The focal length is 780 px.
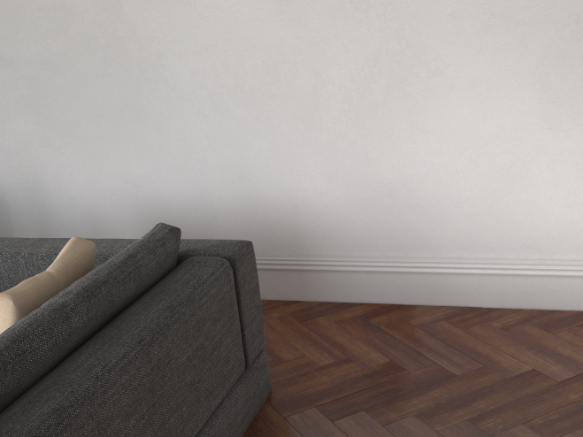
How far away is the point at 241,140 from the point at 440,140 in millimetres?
959

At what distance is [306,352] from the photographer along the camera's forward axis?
11.2ft

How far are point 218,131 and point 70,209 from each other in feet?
3.36

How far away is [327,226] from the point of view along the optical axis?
3844 millimetres

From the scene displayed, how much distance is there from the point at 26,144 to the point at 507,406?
2841 millimetres

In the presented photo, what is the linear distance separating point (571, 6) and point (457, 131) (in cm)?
68

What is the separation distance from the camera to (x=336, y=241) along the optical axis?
3.85 m

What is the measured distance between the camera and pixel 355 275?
3.86 meters

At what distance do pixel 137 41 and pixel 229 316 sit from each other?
1726 millimetres

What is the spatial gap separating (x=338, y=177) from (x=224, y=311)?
1.25 meters

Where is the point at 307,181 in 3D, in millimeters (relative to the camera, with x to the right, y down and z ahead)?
(77, -177, 3804)

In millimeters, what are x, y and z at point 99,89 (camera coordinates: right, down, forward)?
(-977, -654, 3999)

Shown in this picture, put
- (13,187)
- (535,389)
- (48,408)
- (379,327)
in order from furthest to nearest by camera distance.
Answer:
(13,187) > (379,327) > (535,389) > (48,408)

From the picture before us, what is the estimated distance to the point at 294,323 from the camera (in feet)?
12.2

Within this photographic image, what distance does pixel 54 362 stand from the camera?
2.08 metres

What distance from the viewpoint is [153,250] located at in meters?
2.60

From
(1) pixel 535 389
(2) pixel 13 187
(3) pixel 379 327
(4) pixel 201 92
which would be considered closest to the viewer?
(1) pixel 535 389

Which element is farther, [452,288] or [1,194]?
[1,194]

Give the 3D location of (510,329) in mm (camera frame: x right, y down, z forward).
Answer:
(963, 488, 3442)

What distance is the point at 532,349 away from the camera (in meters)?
3.25

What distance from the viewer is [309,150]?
3751mm

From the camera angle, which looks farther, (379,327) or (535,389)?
(379,327)

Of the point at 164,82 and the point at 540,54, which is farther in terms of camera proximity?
the point at 164,82
